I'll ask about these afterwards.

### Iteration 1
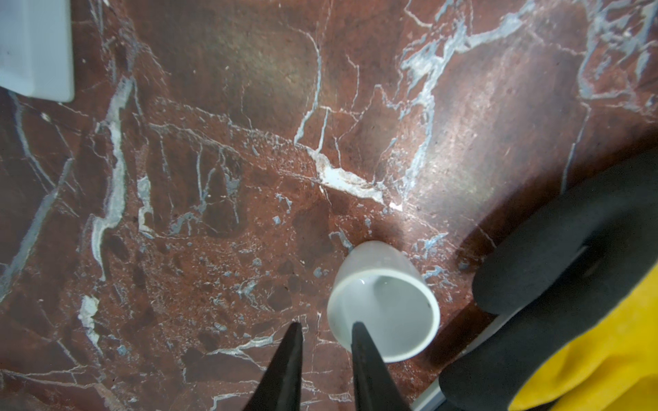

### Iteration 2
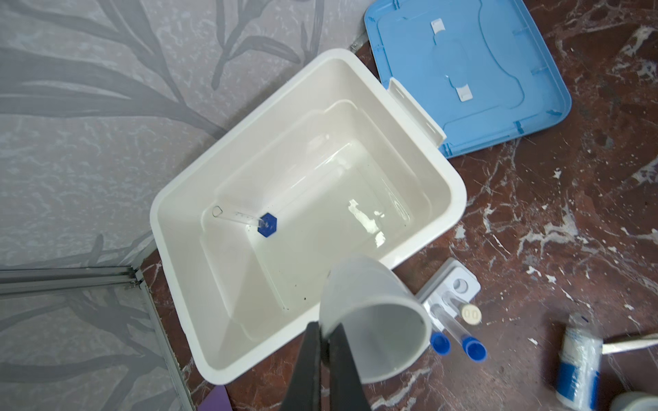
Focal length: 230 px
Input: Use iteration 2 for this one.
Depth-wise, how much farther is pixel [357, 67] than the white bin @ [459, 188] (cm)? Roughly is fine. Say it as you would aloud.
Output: Five centimetres
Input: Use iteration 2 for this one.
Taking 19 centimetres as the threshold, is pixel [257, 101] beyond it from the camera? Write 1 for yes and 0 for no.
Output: 1
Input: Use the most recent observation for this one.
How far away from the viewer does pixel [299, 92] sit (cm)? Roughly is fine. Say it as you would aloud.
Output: Twenty-nine centimetres
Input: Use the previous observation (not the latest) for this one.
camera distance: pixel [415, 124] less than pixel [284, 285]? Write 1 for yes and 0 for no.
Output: 1
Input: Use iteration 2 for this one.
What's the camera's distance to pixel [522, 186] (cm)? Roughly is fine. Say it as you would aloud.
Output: Thirty-five centimetres
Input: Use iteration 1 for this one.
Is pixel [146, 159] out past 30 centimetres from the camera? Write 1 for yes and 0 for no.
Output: 0
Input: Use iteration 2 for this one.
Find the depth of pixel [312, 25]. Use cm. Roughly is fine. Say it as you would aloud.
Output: Forty-two centimetres
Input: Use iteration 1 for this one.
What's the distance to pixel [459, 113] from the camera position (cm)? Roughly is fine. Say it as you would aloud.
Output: Ten centimetres
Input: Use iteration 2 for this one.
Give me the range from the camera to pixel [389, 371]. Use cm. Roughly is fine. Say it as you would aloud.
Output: Ten centimetres
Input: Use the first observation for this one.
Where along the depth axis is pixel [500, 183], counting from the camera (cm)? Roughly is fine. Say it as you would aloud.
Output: Eleven centimetres
